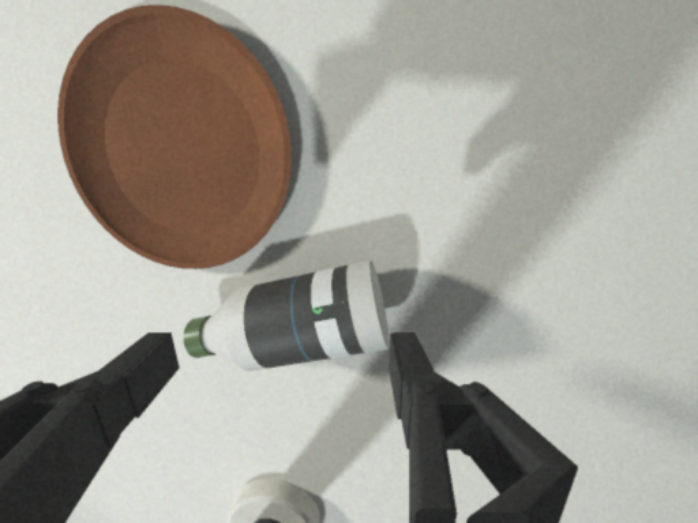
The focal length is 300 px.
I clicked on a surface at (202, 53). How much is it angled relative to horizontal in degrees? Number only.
20
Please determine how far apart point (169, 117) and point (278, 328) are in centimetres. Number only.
17
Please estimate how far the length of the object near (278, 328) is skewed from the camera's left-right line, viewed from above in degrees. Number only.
14
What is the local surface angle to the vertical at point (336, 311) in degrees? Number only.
66
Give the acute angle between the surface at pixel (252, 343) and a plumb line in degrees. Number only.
87
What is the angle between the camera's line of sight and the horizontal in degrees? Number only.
73
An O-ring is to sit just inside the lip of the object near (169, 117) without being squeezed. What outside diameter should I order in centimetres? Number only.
16
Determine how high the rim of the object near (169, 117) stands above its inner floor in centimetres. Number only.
1
